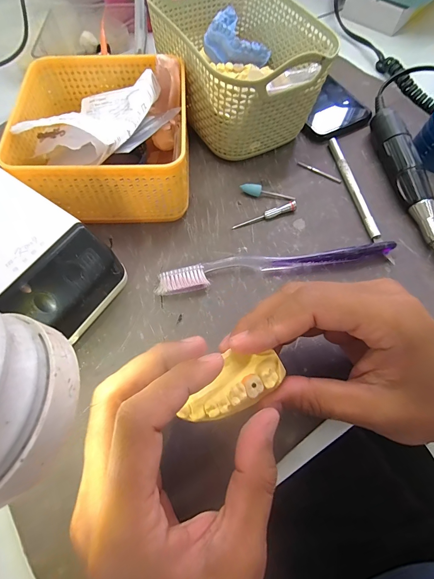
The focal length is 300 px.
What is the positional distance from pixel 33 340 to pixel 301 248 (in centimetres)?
21.0

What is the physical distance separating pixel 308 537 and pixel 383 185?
401mm

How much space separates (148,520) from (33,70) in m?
0.32

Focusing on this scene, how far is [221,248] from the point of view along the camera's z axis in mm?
252

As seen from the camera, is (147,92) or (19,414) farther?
(147,92)

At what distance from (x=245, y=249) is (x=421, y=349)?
143 mm

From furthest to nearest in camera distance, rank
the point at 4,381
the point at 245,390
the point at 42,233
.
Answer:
1. the point at 42,233
2. the point at 245,390
3. the point at 4,381

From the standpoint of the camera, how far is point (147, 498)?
0.11m

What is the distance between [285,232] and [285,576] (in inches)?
14.76

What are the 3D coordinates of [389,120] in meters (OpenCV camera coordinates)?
(0.161, -0.158, 0.286)

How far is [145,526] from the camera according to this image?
106mm

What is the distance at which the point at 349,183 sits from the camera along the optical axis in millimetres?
281

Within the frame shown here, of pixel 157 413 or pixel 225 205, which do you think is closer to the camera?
pixel 157 413

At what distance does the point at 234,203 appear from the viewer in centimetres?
27.2

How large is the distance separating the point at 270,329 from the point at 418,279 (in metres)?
0.17

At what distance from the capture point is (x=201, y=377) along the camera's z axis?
0.423ft

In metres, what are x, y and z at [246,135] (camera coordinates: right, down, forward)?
(0.025, -0.131, 0.255)

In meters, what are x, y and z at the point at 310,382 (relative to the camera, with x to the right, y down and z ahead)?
(0.047, 0.047, 0.160)

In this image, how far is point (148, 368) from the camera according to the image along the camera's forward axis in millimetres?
138

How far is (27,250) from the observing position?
6.56 inches

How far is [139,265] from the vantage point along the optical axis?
0.796 feet

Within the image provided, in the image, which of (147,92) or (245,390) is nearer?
(245,390)

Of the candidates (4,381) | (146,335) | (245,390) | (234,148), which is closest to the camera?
(4,381)
